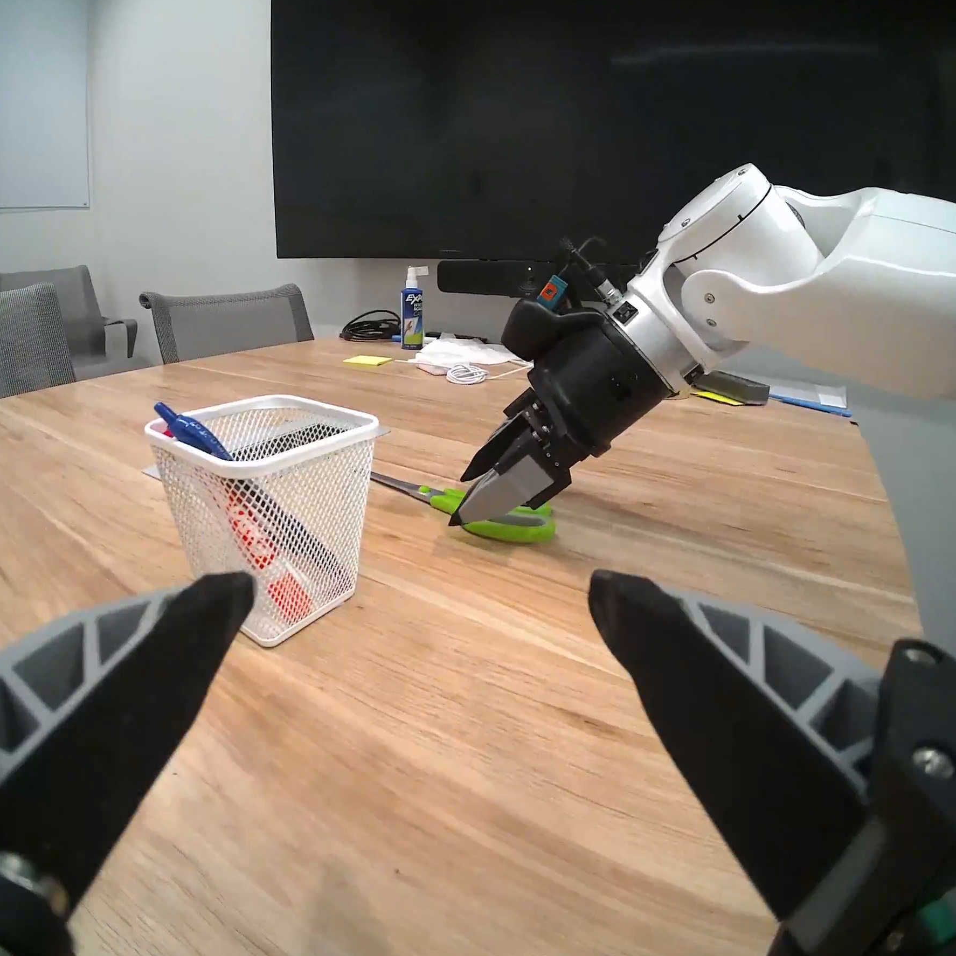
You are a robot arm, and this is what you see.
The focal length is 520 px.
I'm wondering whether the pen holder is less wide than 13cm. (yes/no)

yes

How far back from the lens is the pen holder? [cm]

23.8cm

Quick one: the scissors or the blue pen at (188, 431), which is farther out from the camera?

the scissors

